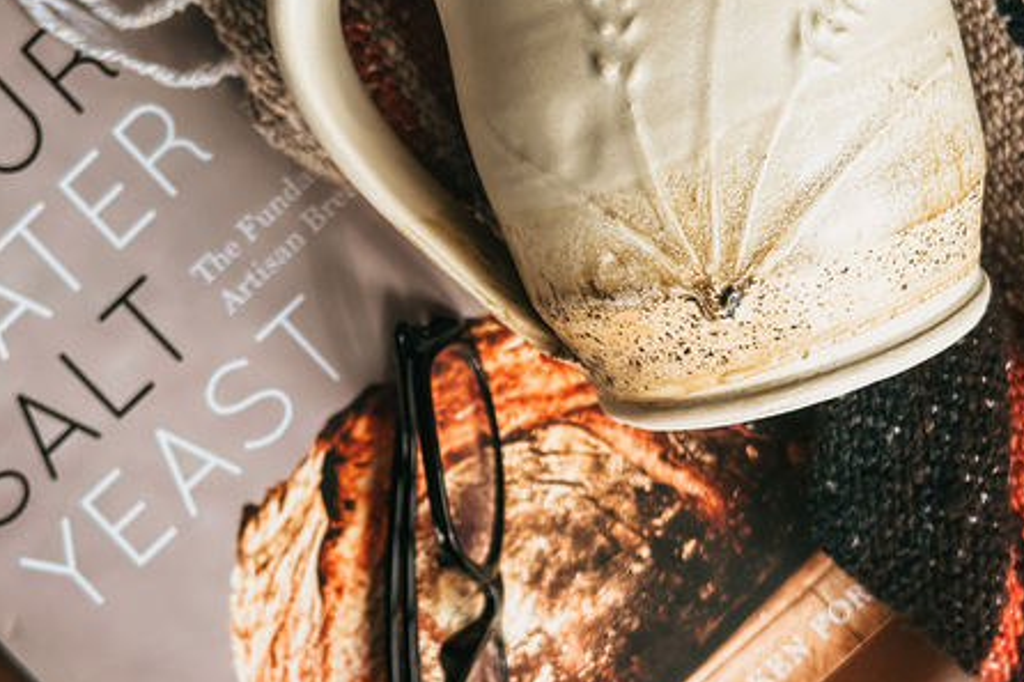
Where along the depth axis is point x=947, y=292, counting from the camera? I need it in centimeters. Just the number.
20.9
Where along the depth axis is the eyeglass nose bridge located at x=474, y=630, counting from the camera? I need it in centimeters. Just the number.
28.3
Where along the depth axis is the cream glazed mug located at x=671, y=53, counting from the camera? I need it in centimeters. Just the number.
18.5
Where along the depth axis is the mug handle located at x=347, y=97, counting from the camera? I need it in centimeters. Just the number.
22.5
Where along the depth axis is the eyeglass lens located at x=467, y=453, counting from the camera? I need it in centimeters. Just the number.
28.7
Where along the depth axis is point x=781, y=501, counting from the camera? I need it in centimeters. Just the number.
29.5
